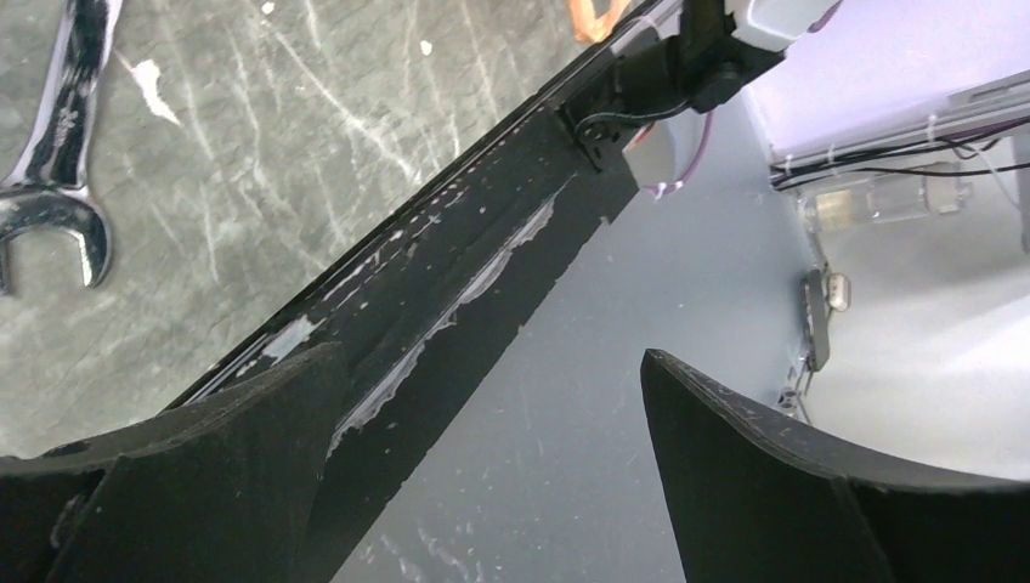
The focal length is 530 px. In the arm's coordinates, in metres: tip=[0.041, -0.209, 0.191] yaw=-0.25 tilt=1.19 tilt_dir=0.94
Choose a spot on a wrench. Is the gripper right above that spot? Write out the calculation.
Wrench: pixel (44, 188)
Where the gripper would land: (272, 363)
Error right in the picture: about -0.102 m
Error up in the picture: about 0.071 m
Picture right, in the arm's axes = (cos(yaw), sin(yaw)) = (cos(-0.25), sin(-0.25)) = (0.969, -0.247)
Picture up, in the arm's axes = (-sin(yaw), cos(yaw)) = (0.247, 0.969)
Move = error right * picture right + error up * picture up = -0.102 * (0.969, -0.247) + 0.071 * (0.247, 0.969) = (-0.081, 0.094) m
New position = tip + move = (0.041, -0.209) + (-0.081, 0.094) = (-0.040, -0.115) m
Distance to move = sqrt((-0.081)^2 + 0.094^2) = 0.124 m
Lined up (within 0.02 m)? 0.124 >= 0.02, so no
